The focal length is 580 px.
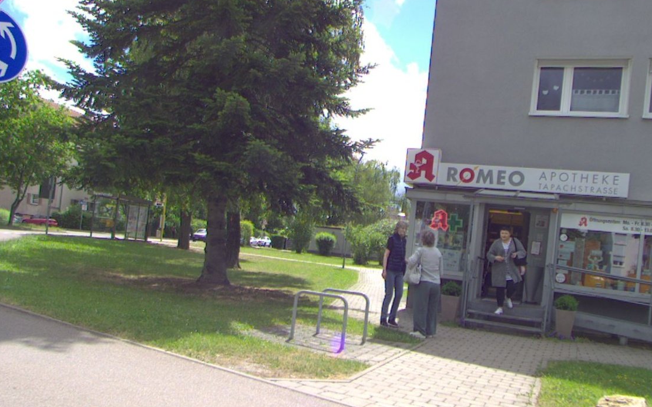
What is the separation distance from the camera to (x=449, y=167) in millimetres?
13507

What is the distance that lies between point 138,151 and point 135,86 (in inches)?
73.3

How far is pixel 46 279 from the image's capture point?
1051 cm

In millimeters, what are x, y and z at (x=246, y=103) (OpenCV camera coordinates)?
(-1345, -1611, 9956)

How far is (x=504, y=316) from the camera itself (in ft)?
36.3

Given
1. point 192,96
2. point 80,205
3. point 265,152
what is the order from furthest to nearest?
point 80,205 > point 192,96 > point 265,152

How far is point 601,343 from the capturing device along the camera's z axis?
34.7ft

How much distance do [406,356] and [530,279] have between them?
22.1 ft

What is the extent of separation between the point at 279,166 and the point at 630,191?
7.59 m

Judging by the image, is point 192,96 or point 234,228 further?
point 234,228

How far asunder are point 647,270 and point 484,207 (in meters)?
3.65

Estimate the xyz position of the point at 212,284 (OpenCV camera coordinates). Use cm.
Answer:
(-255, 176, 1298)

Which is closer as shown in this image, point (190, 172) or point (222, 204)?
point (190, 172)

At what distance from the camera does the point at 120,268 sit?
15780 millimetres

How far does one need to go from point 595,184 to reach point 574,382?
22.3ft

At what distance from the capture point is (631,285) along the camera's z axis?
12.2 meters

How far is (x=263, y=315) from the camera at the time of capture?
370 inches

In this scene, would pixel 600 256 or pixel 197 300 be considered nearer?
pixel 197 300

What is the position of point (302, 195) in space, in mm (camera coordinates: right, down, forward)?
(-486, -147, 12166)

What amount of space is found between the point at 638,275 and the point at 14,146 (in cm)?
4621

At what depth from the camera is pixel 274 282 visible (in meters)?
18.3

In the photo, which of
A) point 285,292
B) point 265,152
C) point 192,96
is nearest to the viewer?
point 265,152

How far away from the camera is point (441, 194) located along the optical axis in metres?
13.5
